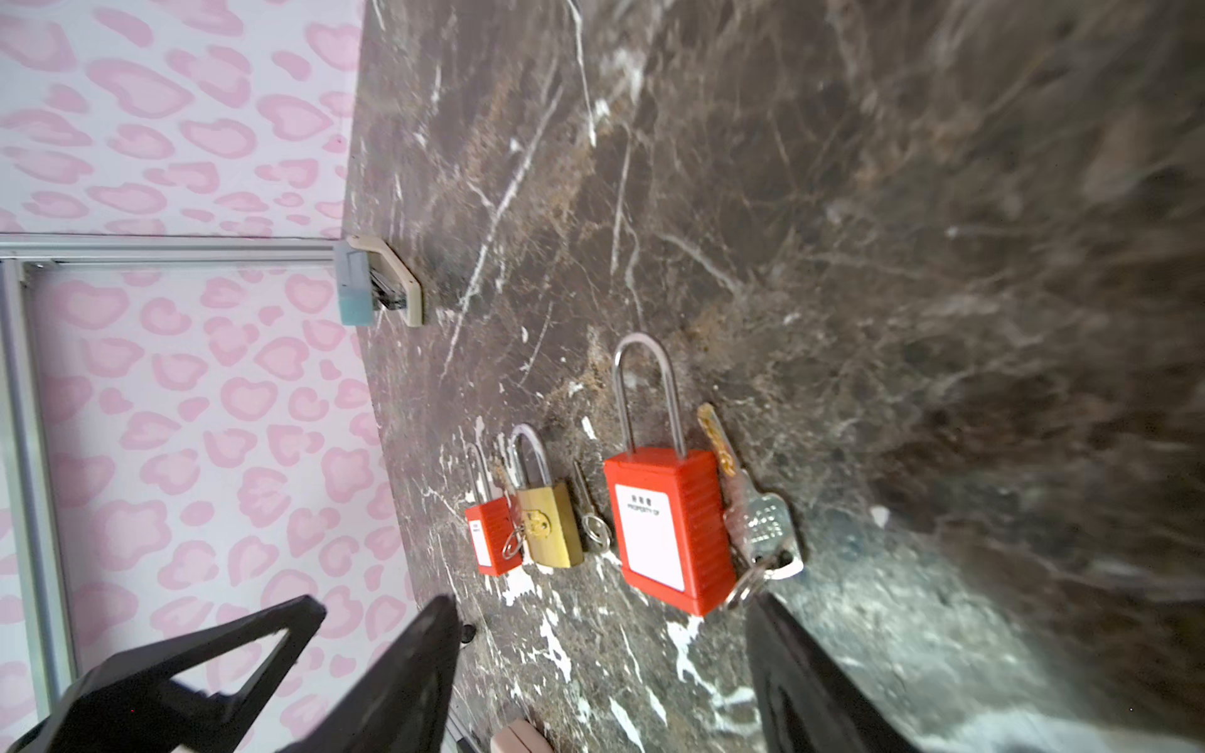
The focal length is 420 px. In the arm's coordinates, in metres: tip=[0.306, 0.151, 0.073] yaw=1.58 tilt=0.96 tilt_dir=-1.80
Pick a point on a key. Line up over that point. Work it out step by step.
Key: pixel (759, 526)
Going straight down, the gripper lands at: (755, 520)
Gap right in the picture ≈ 0.001 m
Gap up in the picture ≈ -0.001 m
Picture right, in the arm's axes = (cos(yaw), sin(yaw)) = (cos(1.58), sin(1.58)) = (-0.009, 1.000)
Picture up, in the arm's axes = (-sin(yaw), cos(yaw)) = (-1.000, -0.009)
Move = gap right × picture right + gap up × picture up = 0.001 × (-0.009, 1.000) + (-0.001) × (-1.000, -0.009) = (0.001, 0.001) m
Goal = tip + move = (0.306, 0.151) + (0.001, 0.001) = (0.307, 0.152) m
Distance to move = √(0.001² + 0.001²) = 0.001 m
Lined up before the move (within 0.02 m)? 0.001 < 0.02, so yes
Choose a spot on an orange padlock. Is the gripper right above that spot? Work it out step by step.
Orange padlock: pixel (667, 503)
Going straight down, the gripper lands at: (755, 520)
Gap right in the picture ≈ -0.021 m
Gap up in the picture ≈ 0.002 m
Picture right, in the arm's axes = (cos(yaw), sin(yaw)) = (cos(1.58), sin(1.58)) = (-0.009, 1.000)
Picture up, in the arm's axes = (-sin(yaw), cos(yaw)) = (-1.000, -0.009)
Move = gap right × picture right + gap up × picture up = -0.021 × (-0.009, 1.000) + 0.002 × (-1.000, -0.009) = (-0.002, -0.021) m
Goal = tip + move = (0.306, 0.151) + (-0.002, -0.021) = (0.304, 0.130) m
Distance to move = √((-0.002)² + (-0.021)²) = 0.021 m
Lined up (within 0.02 m)? 0.021 ≥ 0.02, so no
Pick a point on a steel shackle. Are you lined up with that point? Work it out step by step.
Steel shackle: pixel (633, 338)
Going straight down, the gripper lands at: (755, 520)
Gap right in the picture ≈ -0.047 m
Gap up in the picture ≈ 0.047 m
Picture right, in the arm's axes = (cos(yaw), sin(yaw)) = (cos(1.58), sin(1.58)) = (-0.009, 1.000)
Picture up, in the arm's axes = (-sin(yaw), cos(yaw)) = (-1.000, -0.009)
Move = gap right × picture right + gap up × picture up = -0.047 × (-0.009, 1.000) + 0.047 × (-1.000, -0.009) = (-0.047, -0.047) m
Goal = tip + move = (0.306, 0.151) + (-0.047, -0.047) = (0.259, 0.104) m
Distance to move = √((-0.047)² + (-0.047)²) = 0.066 m
Lined up (within 0.02 m)? 0.066 ≥ 0.02, so no
